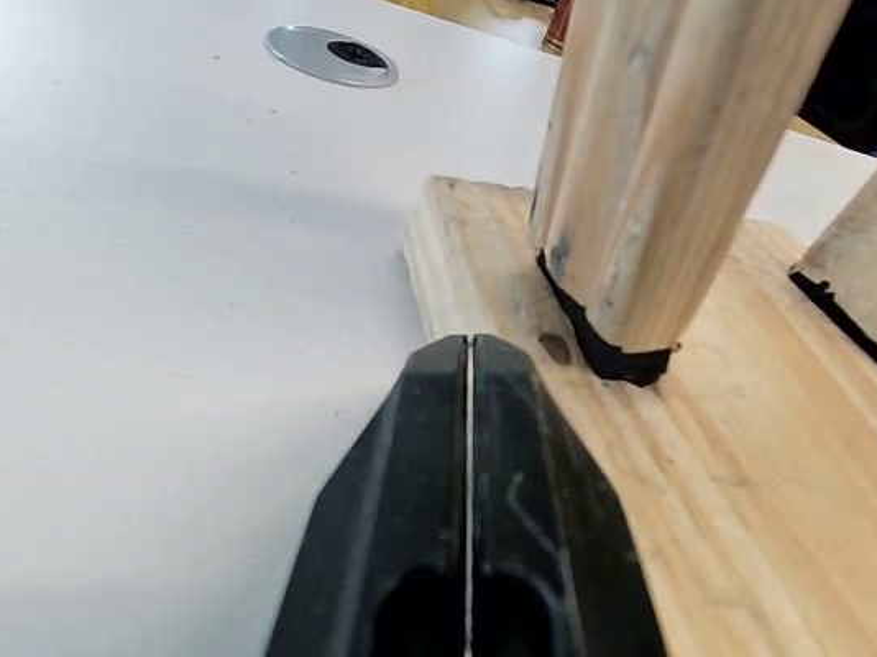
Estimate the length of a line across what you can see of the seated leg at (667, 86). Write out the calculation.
Real size ≈ 4.3 cm
Opposite edges: (567, 42), (780, 137)
Size in pixels = √((780 - 567)² + (137 - 42)²) = 233 px
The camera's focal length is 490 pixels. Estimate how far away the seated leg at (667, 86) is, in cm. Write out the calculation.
Depth = focal length × real size / size in pixels = 490 × 4.3 / 233 = 9.0 cm
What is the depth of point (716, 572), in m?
0.09
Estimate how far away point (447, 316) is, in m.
0.12
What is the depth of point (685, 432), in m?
0.11
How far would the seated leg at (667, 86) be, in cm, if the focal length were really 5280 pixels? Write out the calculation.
Depth = focal length × real size / size in pixels = 5280 × 4.3 / 233 = 97.4 cm
